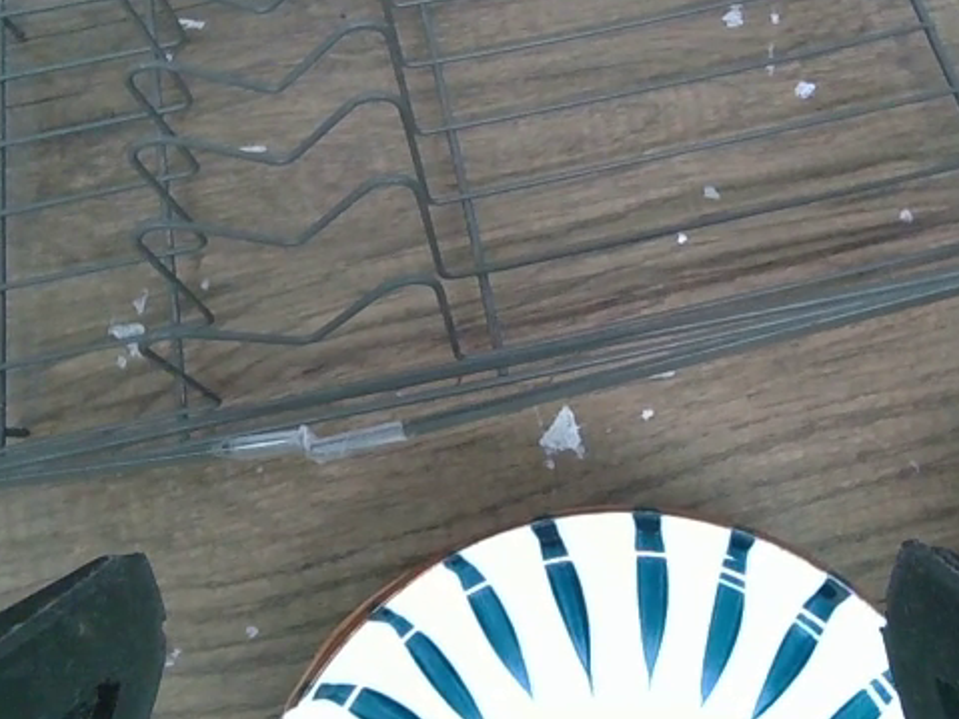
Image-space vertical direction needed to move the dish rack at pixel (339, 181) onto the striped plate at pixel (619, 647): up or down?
down
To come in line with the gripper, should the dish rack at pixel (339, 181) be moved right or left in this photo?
right
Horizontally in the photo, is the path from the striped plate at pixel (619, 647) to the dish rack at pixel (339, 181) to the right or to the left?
left
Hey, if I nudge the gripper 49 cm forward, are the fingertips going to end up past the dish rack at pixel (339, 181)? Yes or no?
yes
